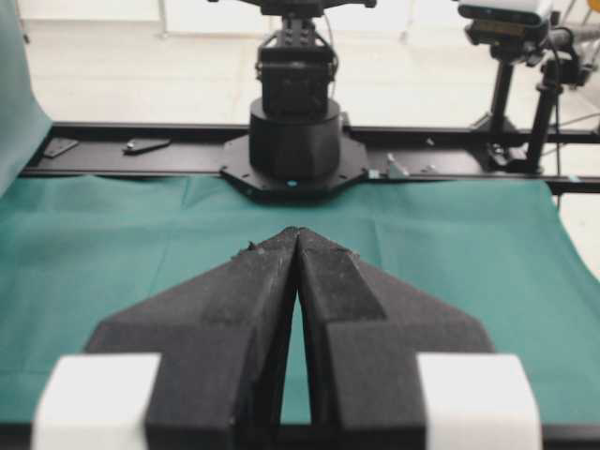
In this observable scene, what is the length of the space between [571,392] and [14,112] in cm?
69.0

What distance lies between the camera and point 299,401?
0.449m

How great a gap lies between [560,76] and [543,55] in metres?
0.086

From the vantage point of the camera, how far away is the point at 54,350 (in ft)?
1.627

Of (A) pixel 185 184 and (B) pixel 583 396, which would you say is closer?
(B) pixel 583 396

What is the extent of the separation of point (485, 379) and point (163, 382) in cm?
3.0

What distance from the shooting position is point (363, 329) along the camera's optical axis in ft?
0.201

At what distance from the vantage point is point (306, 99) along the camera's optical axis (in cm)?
68.0

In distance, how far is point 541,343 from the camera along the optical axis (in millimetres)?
513

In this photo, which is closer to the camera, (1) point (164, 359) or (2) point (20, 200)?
(1) point (164, 359)

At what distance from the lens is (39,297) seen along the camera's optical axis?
1.806ft

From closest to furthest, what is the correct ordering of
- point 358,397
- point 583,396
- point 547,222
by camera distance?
point 358,397 → point 583,396 → point 547,222

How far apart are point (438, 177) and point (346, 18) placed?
129.84 inches

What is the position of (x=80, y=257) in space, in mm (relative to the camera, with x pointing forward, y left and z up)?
(606, 213, -37)

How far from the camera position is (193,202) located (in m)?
0.702

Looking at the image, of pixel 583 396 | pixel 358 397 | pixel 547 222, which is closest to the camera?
pixel 358 397

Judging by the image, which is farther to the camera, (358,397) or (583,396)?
(583,396)

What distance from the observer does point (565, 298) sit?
56.4cm

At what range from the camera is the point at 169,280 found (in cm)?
57.6

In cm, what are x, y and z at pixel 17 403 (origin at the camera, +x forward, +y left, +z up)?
(44.8, 20.6, -13.8)

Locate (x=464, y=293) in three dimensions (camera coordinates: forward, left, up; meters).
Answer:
(0.566, -0.166, -0.069)

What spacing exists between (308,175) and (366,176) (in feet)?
0.256

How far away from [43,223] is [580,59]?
0.692 meters
